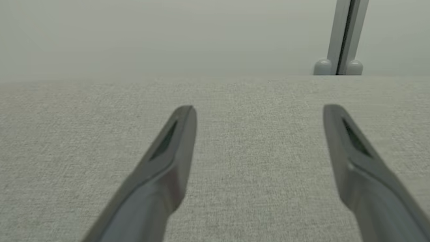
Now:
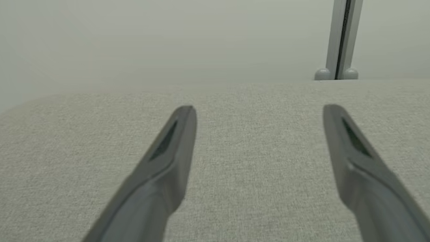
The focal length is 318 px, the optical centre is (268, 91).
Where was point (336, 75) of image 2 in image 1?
[338, 67]
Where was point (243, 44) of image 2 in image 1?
[235, 29]
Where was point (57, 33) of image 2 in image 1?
[21, 10]
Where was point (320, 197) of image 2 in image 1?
out of view
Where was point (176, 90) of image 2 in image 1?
[146, 84]
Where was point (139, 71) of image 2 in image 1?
[116, 56]
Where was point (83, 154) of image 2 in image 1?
[5, 173]
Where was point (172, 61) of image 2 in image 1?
[154, 46]
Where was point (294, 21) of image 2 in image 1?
[293, 5]
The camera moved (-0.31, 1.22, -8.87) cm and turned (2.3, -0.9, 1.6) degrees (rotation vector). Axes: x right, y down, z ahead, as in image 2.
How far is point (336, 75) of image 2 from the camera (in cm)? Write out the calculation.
Match in image 1: (338, 67)
Lens distortion: small
With the camera's turn undone = (338, 67) rotated by (-2.3, 0.9, -1.6) degrees = (343, 78)
Shift in x = 343 − 336 = 7 px, too small to triangulate
Depth ≈ 86.5 cm
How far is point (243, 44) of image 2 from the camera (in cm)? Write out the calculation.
Match in image 1: (235, 29)
Lens distortion: small
With the camera's turn undone = (235, 29) rotated by (-2.3, 0.9, -1.6) degrees = (239, 43)
Shift in x = 239 − 243 = -4 px, too small to triangulate
Depth ≈ 78.6 cm
